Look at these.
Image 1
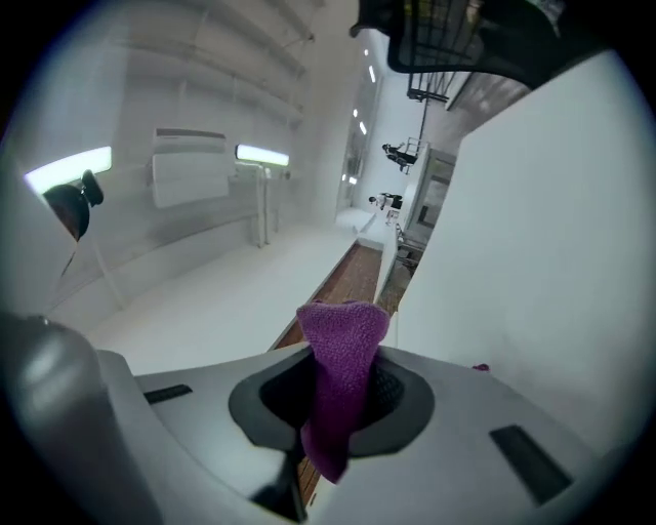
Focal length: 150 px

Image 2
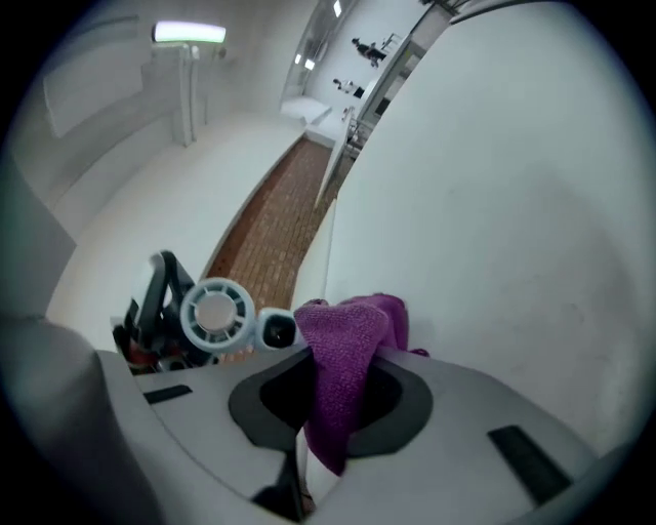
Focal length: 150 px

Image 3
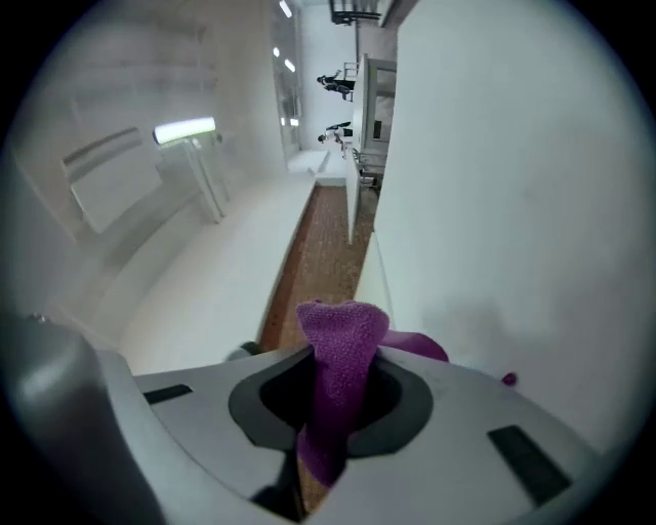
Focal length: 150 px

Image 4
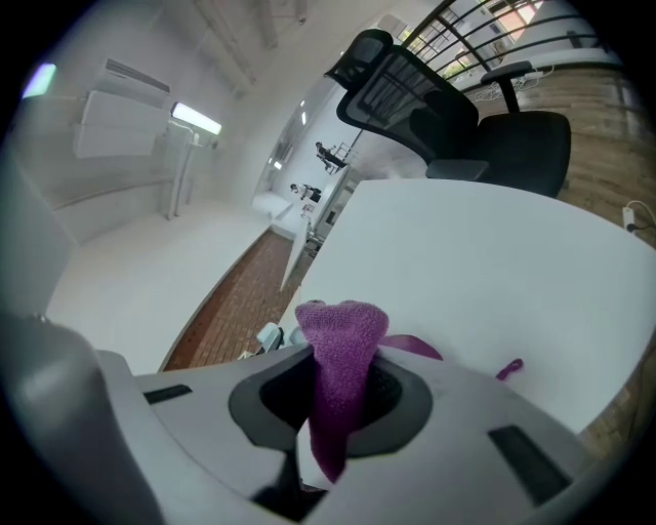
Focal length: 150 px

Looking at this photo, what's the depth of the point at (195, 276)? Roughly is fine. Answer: The camera is 1.3 metres from the point at (195, 276).
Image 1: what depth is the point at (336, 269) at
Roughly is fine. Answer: Maybe 2.6 metres.
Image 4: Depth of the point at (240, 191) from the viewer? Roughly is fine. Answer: 3.2 metres from the camera.
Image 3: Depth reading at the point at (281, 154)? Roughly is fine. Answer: Roughly 2.9 metres from the viewpoint.
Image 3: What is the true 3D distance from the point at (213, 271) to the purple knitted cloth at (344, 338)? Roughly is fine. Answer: ~1.9 metres
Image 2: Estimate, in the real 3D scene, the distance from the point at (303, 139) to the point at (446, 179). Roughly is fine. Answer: Close to 3.6 metres.
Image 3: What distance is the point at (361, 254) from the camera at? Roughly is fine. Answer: 1.8 metres.
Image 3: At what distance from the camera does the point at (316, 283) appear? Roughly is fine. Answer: Estimated at 1.5 metres.
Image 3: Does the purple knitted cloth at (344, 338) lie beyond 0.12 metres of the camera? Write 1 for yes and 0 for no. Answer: 0
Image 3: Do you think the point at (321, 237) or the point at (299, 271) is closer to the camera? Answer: The point at (299, 271) is nearer.
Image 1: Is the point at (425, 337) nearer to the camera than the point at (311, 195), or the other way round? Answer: Pretty sure it's the point at (425, 337).
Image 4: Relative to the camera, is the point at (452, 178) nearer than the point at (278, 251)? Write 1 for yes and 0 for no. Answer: 1
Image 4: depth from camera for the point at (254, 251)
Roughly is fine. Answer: Depth: 2.5 metres.
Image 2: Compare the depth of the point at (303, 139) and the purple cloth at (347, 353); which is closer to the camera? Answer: Closer: the purple cloth at (347, 353)
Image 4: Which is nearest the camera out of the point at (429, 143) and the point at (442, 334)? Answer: The point at (442, 334) is closest.
